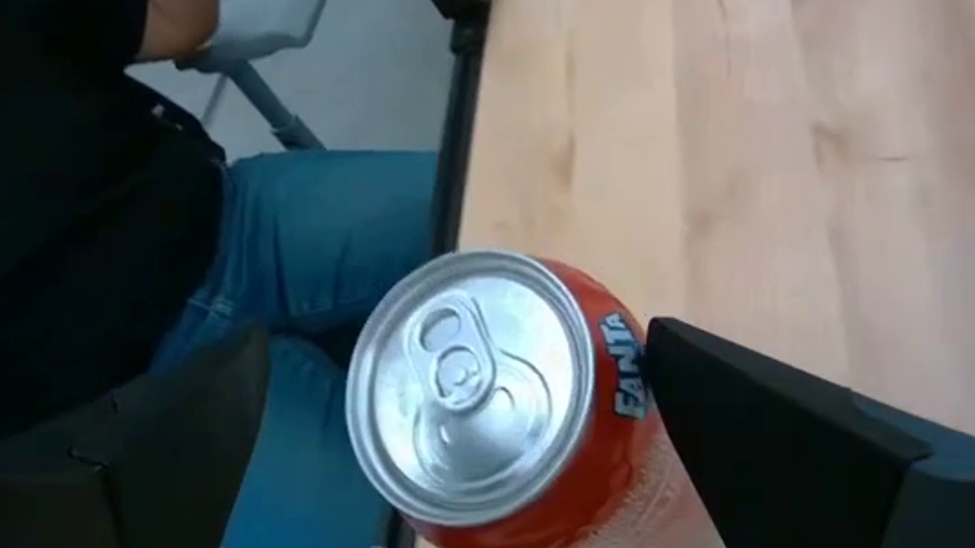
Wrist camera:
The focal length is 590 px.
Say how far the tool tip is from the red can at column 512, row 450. 2.1 cm
